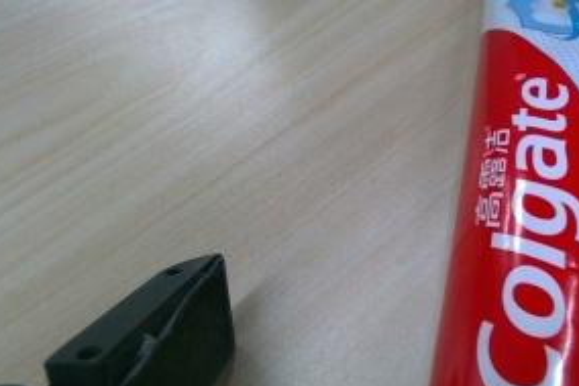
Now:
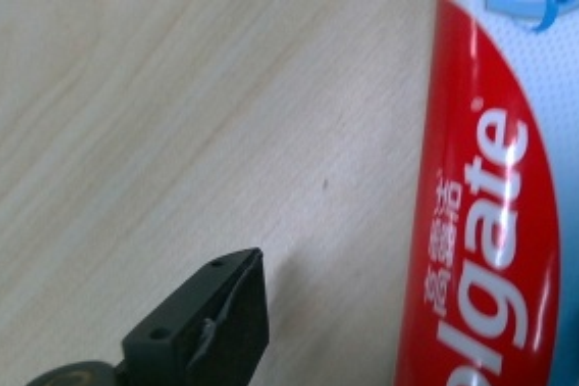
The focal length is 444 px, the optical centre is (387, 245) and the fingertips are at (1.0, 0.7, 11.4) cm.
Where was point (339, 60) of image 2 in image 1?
[395, 92]
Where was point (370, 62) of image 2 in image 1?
[422, 94]
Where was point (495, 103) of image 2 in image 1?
[537, 74]
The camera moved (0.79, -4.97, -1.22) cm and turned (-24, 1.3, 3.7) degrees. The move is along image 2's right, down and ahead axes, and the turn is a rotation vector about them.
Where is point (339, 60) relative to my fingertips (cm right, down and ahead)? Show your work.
Same point in image 1: (395, 92)
Lens distortion: small
Corrected for the turn = (395, 92) rotated by (24, -1.3, -3.7) degrees = (366, -169)
Disparity in y = -169 - 60 = -229 px
Pixels from centre = -169 - 245 = -414 px
Depth = (focal length * move down - pixels from centre * move ahead) / disparity = (444 * (-4.97) - (-414) * (-1.22)) / (-229) = (-2206.68 - 505.08) / (-229) = -2711.76 / (-229) = 11.8 cm
Right of the camera = (x - centre x) * depth / focal length = (339 - 387) * 11.8 / 444 = -1.3 cm
Down from the camera = (y - centre y) * depth / focal length = (60 - 245) * 11.8 / 444 = -4.9 cm
From the fingertips = (right, down, depth) - fingertips = (-1.3, -4.9, 11.8) - (1.0, 0.7, 11.4) = (-2.3, -5.6, 0.4) cm
If I closed now, would that point be between the fingertips? no
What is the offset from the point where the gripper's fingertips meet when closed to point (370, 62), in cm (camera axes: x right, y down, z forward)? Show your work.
Same point in image 1: (422, 94)
Lens distortion: small
Corrected for the turn = (422, 94) rotated by (24, -1.3, -3.7) degrees = (401, -168)
Disparity in y = -168 - 62 = -230 px
Pixels from centre = -168 - 245 = -413 px
Depth = (focal length * move down - pixels from centre * move ahead) / disparity = (444 * (-4.97) - (-413) * (-1.22)) / (-230) = (-2206.68 - 503.86) / (-230) = -2710.54 / (-230) = 11.8 cm
Right of the camera = (x - centre x) * depth / focal length = (370 - 387) * 11.8 / 444 = -0.5 cm
Down from the camera = (y - centre y) * depth / focal length = (62 - 245) * 11.8 / 444 = -4.9 cm
From the fingertips = (right, down, depth) - fingertips = (-0.5, -4.9, 11.8) - (1.0, 0.7, 11.4) = (-1.5, -5.6, 0.4) cm
If I closed now, would that point be between the fingertips? no
